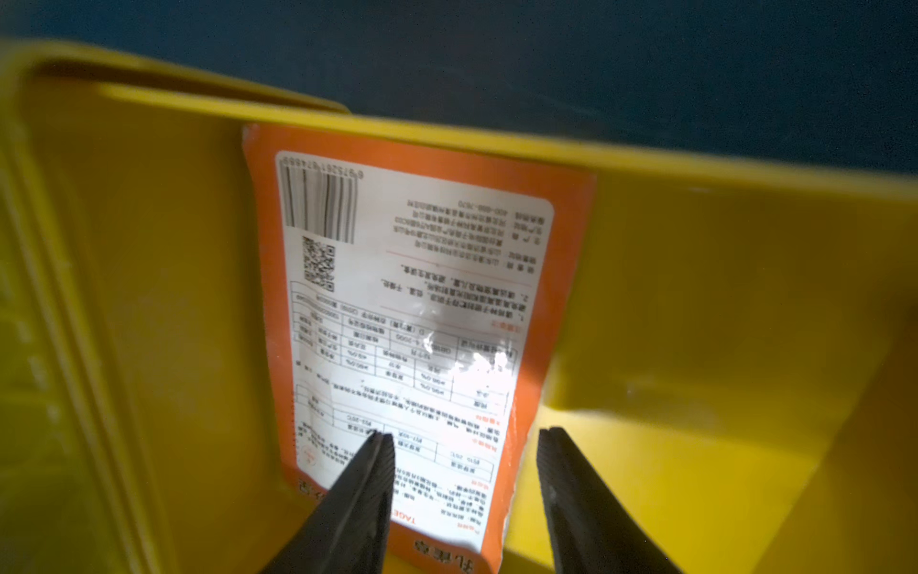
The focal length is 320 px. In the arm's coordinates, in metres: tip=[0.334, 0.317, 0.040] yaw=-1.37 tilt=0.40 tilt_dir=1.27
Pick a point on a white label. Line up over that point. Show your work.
White label: pixel (416, 256)
Going straight down, the gripper lands at: (484, 437)
Offset right in the image ≈ -0.019 m
Offset up in the image ≈ 0.055 m
Image right, in the arm's axes = (cos(yaw), sin(yaw)) = (cos(-1.37), sin(-1.37)) = (0.199, -0.980)
Image up, in the arm's axes = (-sin(yaw), cos(yaw)) = (0.980, 0.199)
Move = offset right × image right + offset up × image up = -0.019 × (0.199, -0.980) + 0.055 × (0.980, 0.199) = (0.050, 0.030) m
Goal = tip + move = (0.334, 0.317) + (0.050, 0.030) = (0.384, 0.347) m
Distance to move = √(0.050² + 0.030²) = 0.058 m
Lined up to begin with (within 0.02 m)? 0.058 ≥ 0.02, so no
